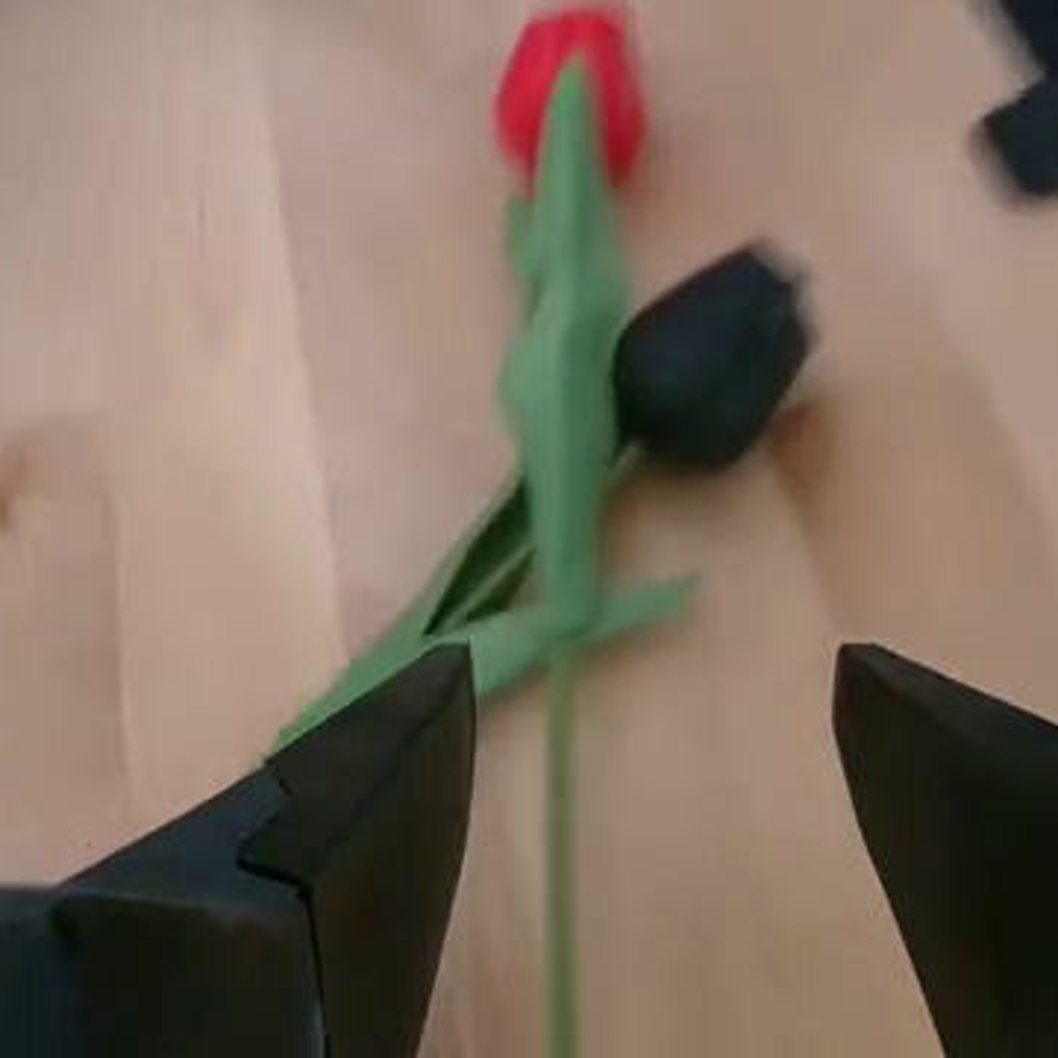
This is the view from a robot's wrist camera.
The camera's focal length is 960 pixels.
1. longest dimension the near-black tulip
45 mm
2. Does the width of the near-black tulip exceed 15 mm? (Y/N)
Y
3. Work out how far the near-black tulip is from the camera's viewpoint.
177 mm
